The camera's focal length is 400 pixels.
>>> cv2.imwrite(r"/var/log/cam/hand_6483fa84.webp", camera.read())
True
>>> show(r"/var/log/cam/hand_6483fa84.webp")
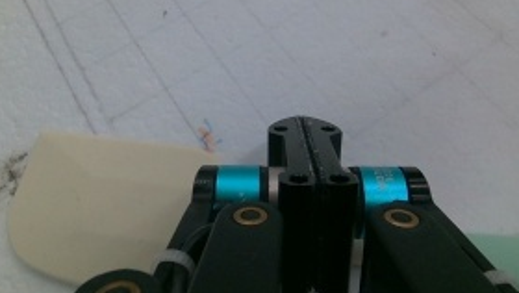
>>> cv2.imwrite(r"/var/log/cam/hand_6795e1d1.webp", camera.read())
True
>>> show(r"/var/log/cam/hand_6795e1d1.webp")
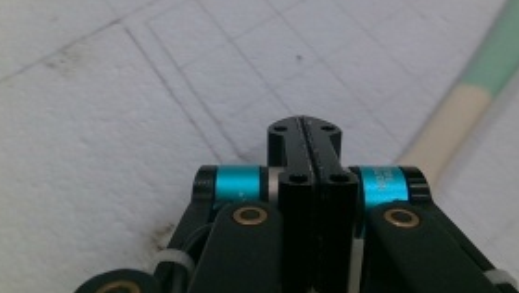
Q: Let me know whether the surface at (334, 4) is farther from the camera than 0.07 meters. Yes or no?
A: Yes.
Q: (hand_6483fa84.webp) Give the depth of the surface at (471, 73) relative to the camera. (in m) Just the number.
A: 0.122
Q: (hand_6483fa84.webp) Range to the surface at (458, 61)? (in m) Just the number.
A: 0.124
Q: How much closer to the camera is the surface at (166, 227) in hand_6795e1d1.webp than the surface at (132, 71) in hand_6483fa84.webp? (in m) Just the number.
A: 0.023
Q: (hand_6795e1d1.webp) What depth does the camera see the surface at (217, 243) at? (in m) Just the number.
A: 0.062
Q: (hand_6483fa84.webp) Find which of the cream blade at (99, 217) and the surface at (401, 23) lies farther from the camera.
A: surface at (401, 23)
